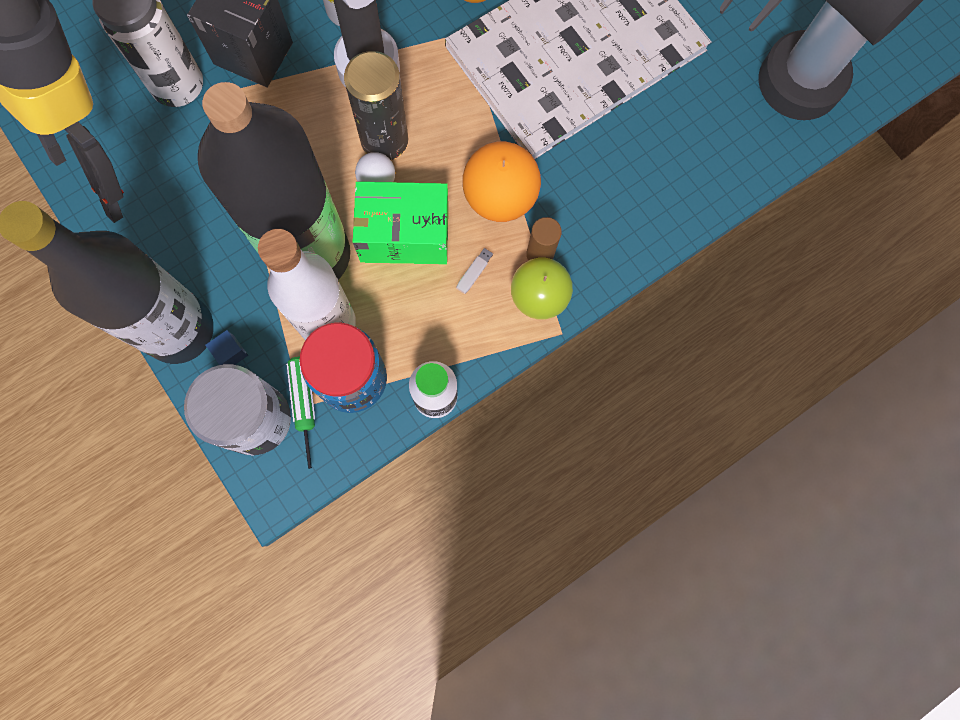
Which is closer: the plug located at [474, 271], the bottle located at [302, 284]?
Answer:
The bottle.
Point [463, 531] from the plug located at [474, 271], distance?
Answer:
27.3 in.
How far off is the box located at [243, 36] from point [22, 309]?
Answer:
37.0 in.
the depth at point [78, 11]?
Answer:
35.5 in.
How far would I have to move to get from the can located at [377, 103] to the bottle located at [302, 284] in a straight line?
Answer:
8.2 in.
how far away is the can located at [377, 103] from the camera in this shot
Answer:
29.5 in.
